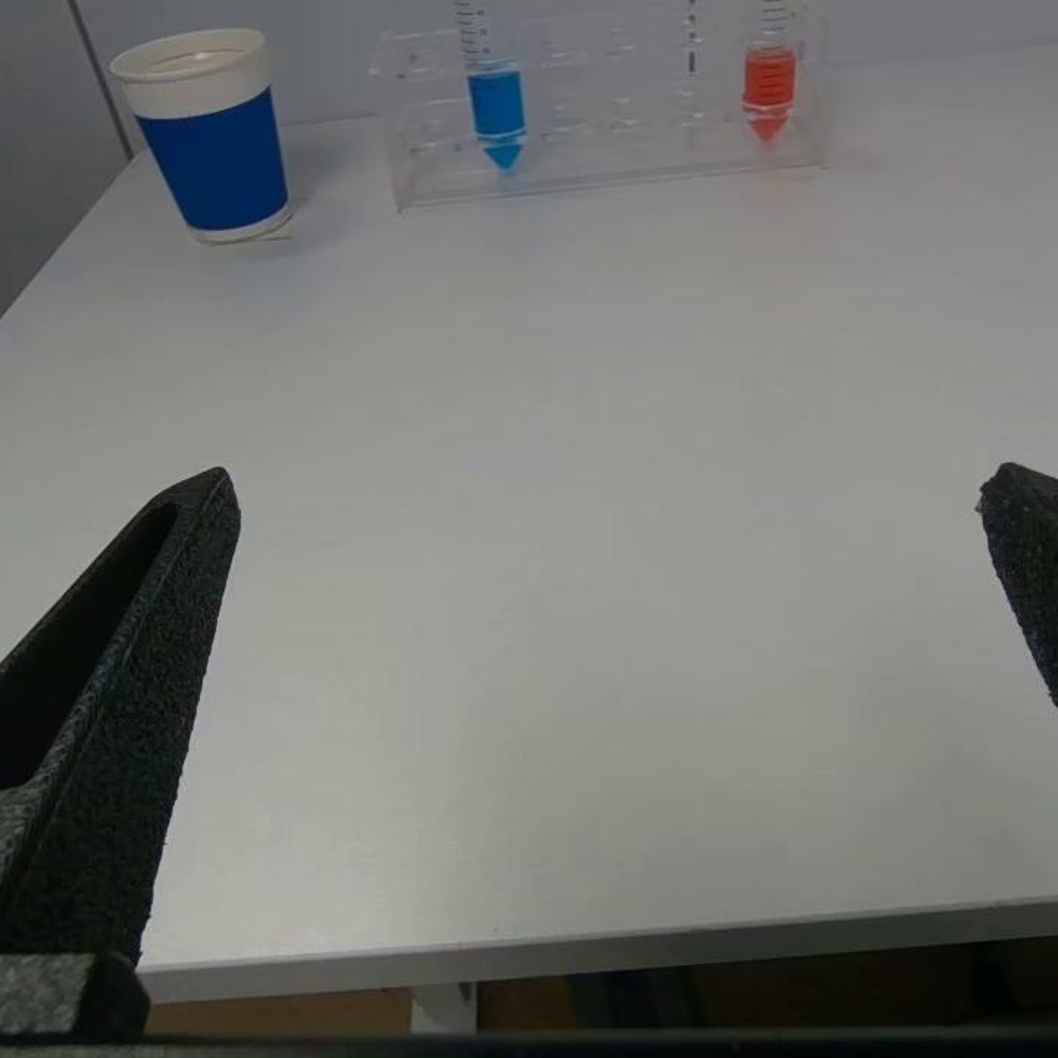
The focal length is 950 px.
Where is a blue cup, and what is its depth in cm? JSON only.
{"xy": [207, 135], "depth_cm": 48.5}
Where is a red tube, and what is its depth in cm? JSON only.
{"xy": [767, 80], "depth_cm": 49.6}
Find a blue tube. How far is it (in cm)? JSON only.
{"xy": [497, 115], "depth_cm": 53.0}
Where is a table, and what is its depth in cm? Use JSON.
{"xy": [553, 617], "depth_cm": 29.0}
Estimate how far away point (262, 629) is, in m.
0.300
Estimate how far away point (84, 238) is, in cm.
56.0
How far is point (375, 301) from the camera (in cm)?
45.7
